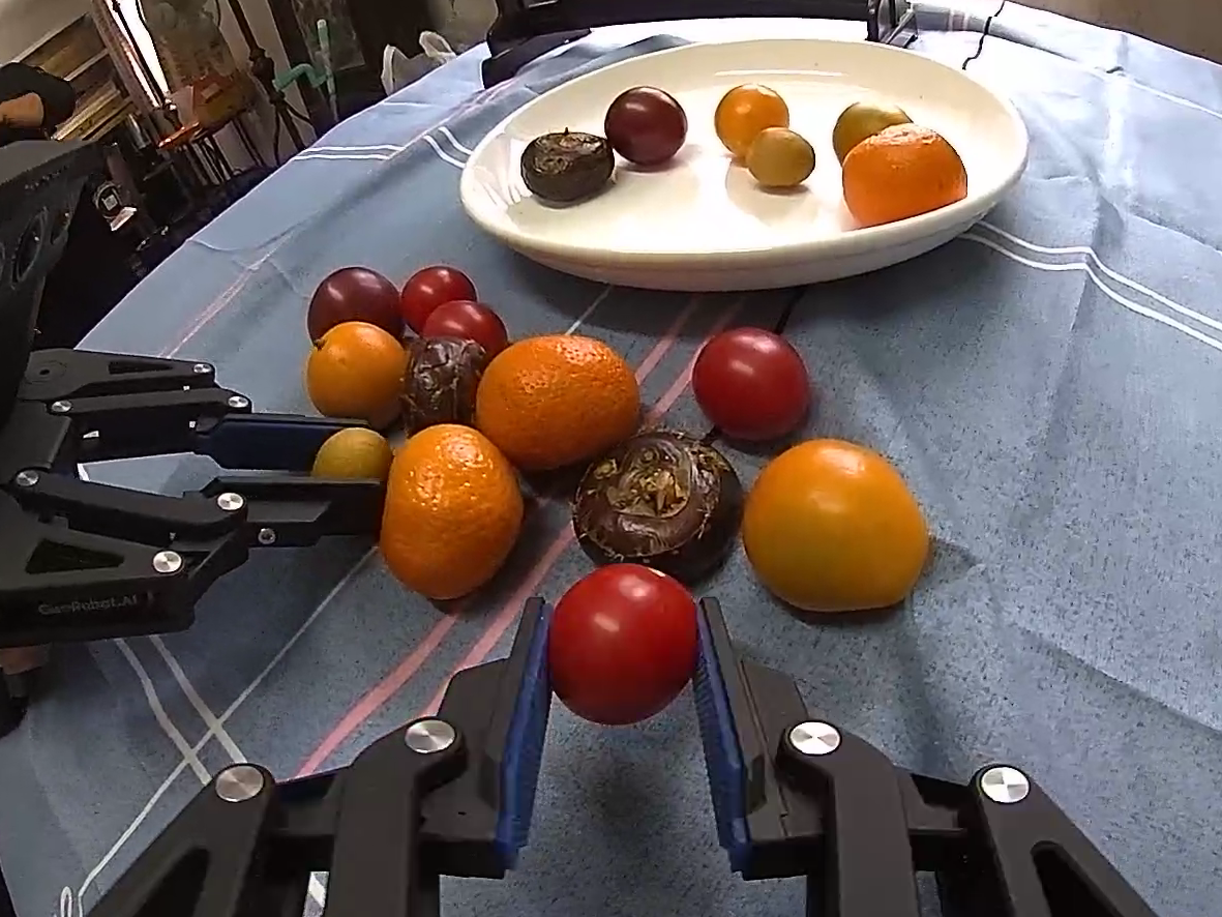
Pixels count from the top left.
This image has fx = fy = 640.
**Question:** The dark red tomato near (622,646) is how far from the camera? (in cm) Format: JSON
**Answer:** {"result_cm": 10.5}

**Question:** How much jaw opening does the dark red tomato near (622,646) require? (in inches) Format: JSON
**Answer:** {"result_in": 1.0}

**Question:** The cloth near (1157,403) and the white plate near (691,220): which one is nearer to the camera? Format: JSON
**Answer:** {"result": "cloth"}

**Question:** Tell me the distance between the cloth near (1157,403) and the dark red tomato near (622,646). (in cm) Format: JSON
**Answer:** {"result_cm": 17.8}

